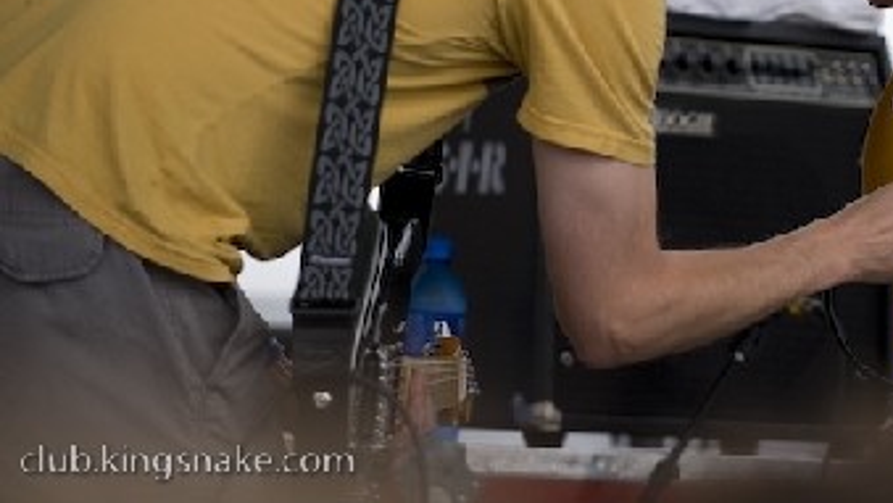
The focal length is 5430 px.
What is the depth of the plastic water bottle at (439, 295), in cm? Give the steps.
Edge pixels: (437, 234), (430, 354)
Physical size ≈ 20.0 cm
Apparent size = √((437 - 430)² + (354 - 234)²) = 120 px
Distance from the camera = focal length × physical size / apparent size = 5430 × 20.0 / 120 = 905.0 cm
